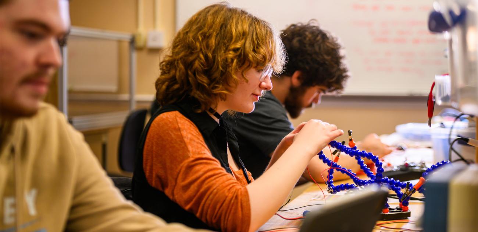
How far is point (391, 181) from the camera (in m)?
1.178
